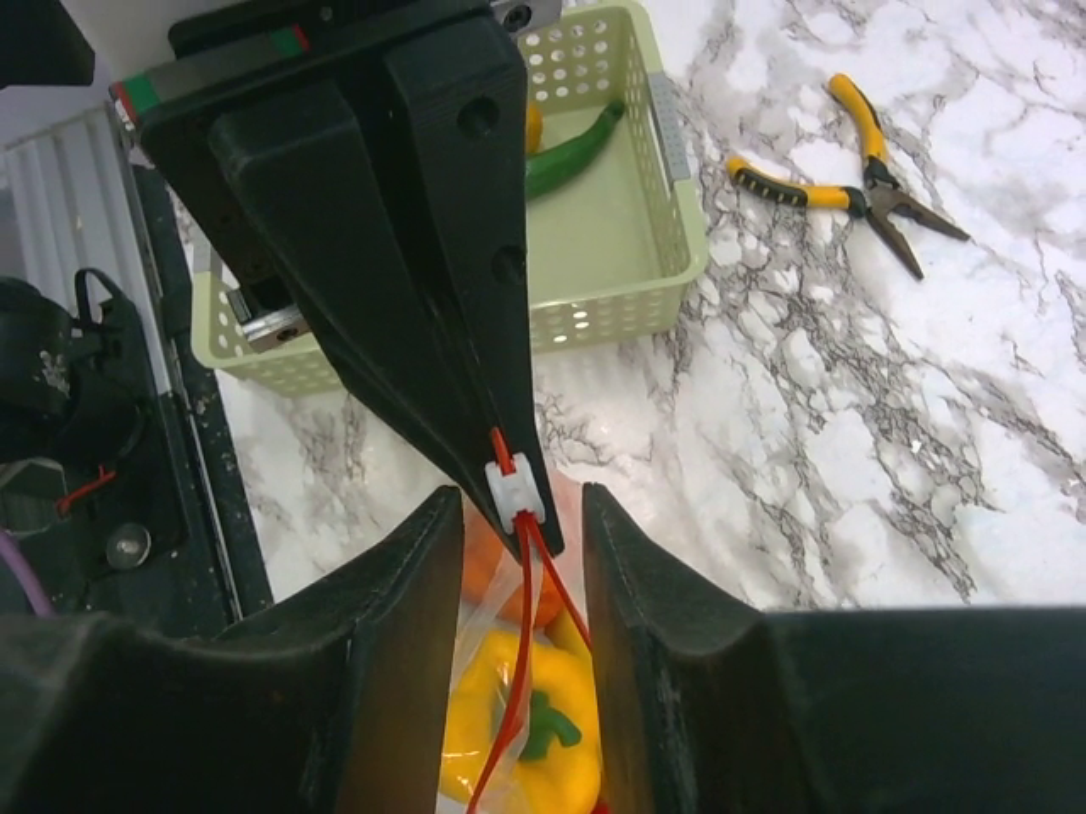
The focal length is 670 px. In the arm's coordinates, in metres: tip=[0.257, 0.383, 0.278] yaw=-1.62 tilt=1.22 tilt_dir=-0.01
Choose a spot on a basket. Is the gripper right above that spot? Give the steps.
Basket: pixel (616, 241)
Spot straight below the gripper: (520, 499)
Offset right in the picture: about 0.032 m
Offset up in the picture: about 0.233 m
Picture right, in the arm's axes = (cos(yaw), sin(yaw)) = (cos(-1.62), sin(-1.62)) = (-0.049, -0.999)
Picture up, in the arm's axes = (-sin(yaw), cos(yaw)) = (0.999, -0.049)
Move = offset right * picture right + offset up * picture up = 0.032 * (-0.049, -0.999) + 0.233 * (0.999, -0.049) = (0.231, -0.043) m
Target = tip + move = (0.257, 0.383) + (0.231, -0.043) = (0.488, 0.340) m
Distance to move = sqrt(0.231^2 + (-0.043)^2) = 0.235 m
Lined up (within 0.02 m)? 0.235 >= 0.02, so no
